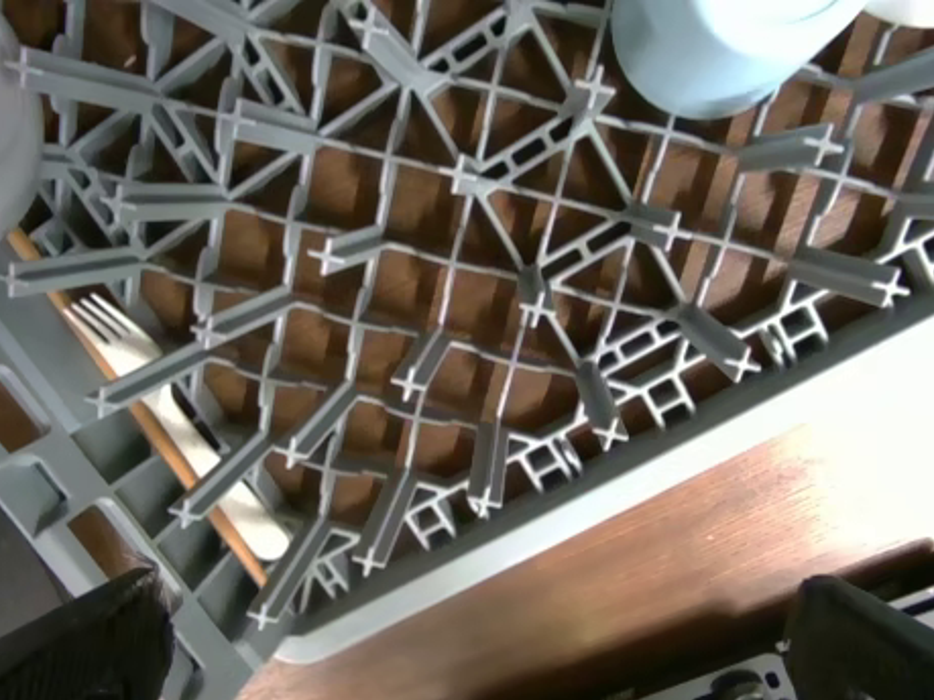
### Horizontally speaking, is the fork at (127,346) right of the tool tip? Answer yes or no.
No

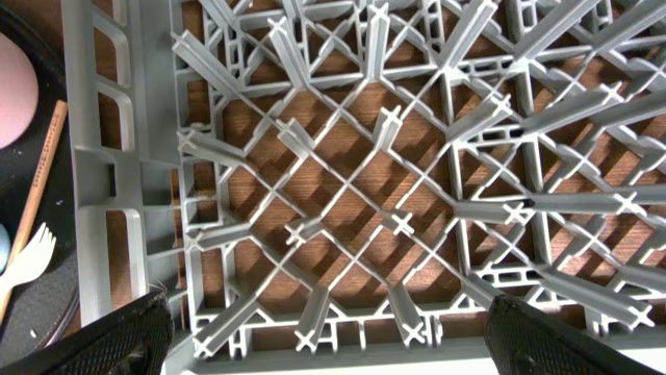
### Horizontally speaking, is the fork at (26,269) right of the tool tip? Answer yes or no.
No

